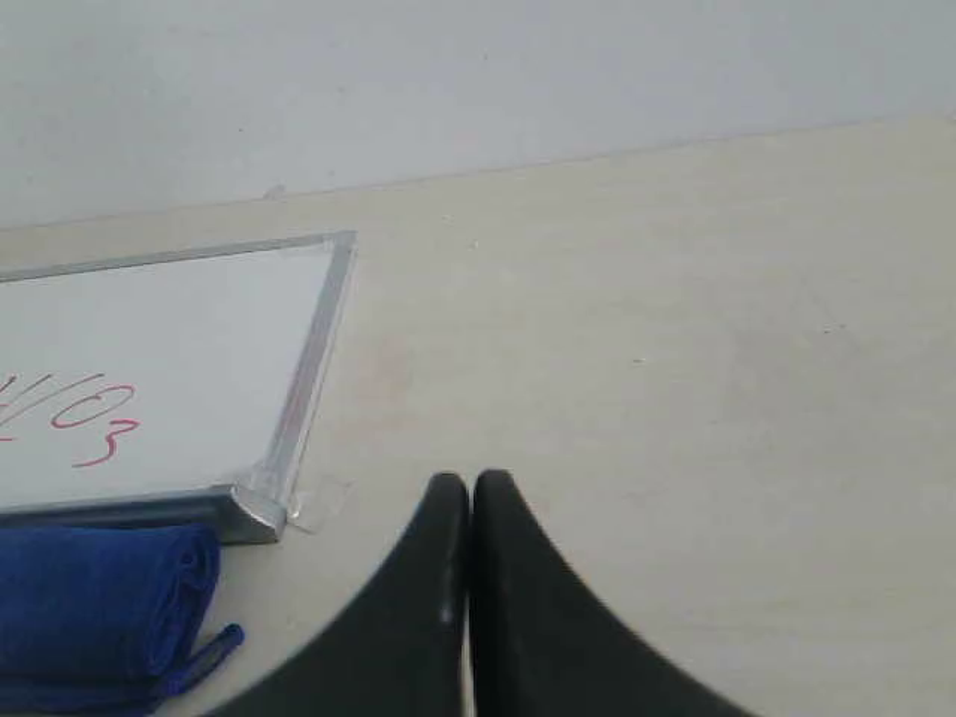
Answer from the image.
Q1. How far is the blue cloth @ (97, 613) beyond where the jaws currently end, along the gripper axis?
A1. approx. 5.1 in

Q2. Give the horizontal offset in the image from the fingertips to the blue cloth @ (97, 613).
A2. left by 5.6 in

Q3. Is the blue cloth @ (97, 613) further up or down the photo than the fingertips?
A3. down

